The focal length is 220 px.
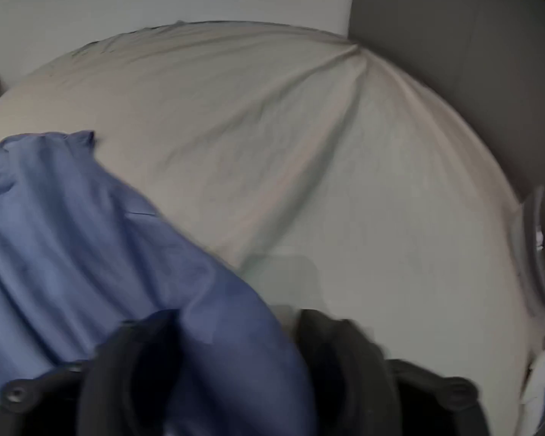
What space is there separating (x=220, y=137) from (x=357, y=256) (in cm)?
12.6

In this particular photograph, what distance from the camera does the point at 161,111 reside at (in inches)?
6.64

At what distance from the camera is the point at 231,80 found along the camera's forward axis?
0.686ft

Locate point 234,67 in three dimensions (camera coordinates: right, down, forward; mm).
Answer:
(-42, -195, 233)

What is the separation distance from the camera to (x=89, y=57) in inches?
12.19

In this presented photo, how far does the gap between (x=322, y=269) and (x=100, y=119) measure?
246mm

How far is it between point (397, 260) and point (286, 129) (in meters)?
0.126

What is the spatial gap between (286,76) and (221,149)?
0.158 metres

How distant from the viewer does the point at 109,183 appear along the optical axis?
0.126m

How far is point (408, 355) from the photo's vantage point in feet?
0.292

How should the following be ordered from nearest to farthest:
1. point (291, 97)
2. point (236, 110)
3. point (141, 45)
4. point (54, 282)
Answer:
point (54, 282) < point (236, 110) < point (291, 97) < point (141, 45)

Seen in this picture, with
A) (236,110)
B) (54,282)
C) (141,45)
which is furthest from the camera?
(141,45)

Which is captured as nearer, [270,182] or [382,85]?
[270,182]

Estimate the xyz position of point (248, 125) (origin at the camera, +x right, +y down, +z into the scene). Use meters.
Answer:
(-0.018, -0.075, 0.164)

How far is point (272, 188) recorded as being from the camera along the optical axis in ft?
0.435

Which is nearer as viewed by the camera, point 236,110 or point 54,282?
point 54,282

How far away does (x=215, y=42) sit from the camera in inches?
12.03

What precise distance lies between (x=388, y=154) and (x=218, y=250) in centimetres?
16.1

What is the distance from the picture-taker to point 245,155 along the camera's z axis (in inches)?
5.73

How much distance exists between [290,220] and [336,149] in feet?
0.256

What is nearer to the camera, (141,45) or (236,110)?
(236,110)

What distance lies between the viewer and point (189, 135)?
15.2cm

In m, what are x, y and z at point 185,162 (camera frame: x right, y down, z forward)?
(-0.059, -0.039, 0.137)
